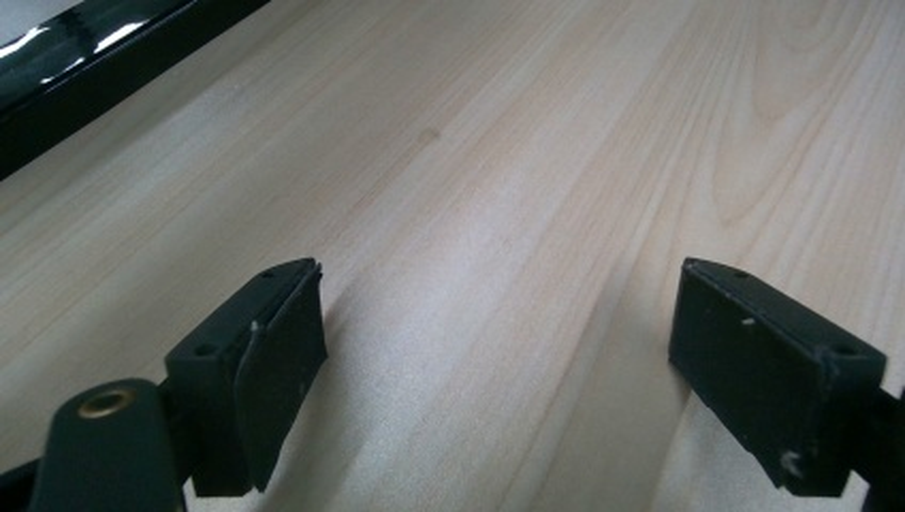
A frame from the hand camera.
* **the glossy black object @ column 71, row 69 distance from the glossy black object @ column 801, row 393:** 7.4 inches
